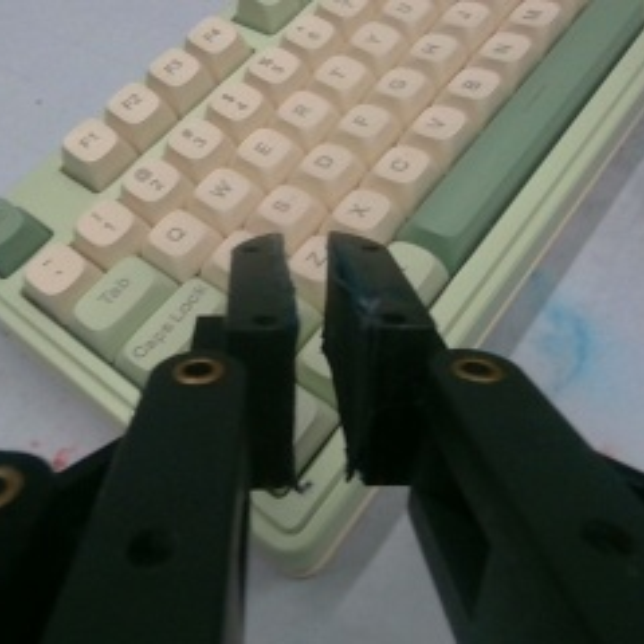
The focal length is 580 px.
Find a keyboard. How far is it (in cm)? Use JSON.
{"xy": [414, 124], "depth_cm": 16.8}
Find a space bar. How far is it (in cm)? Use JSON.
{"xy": [449, 224], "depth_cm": 14.8}
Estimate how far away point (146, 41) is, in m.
0.271
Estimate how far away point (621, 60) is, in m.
0.176
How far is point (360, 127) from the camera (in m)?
0.169
